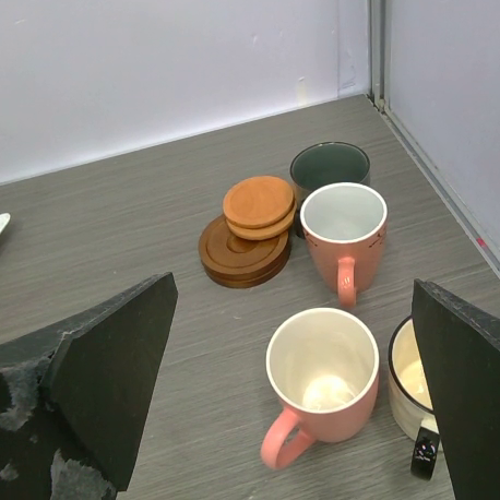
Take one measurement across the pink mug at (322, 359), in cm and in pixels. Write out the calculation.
True span: about 9.9 cm
Opposite edges: (318, 440), (325, 308)
Apparent span = sqrt((325 - 318)^2 + (440 - 308)^2) = 132 px
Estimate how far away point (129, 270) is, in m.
0.53
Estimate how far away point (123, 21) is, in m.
0.61
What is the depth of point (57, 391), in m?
0.08
